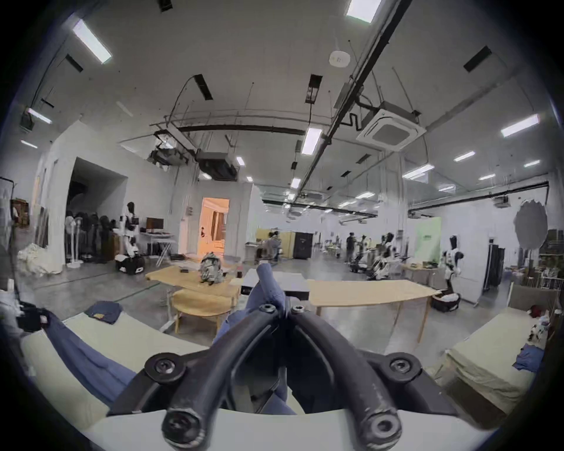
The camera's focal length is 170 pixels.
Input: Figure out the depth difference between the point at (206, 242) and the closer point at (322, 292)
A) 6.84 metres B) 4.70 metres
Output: B) 4.70 metres
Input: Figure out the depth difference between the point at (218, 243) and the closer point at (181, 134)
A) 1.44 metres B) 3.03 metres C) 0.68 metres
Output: B) 3.03 metres
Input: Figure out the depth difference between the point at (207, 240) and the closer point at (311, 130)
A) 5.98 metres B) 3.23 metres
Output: B) 3.23 metres
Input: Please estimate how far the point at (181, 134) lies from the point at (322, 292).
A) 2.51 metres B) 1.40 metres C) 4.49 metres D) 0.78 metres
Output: C) 4.49 metres
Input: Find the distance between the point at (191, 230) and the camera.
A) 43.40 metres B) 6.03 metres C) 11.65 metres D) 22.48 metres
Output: B) 6.03 metres
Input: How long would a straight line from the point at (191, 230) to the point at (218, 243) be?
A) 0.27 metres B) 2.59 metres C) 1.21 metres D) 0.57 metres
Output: C) 1.21 metres
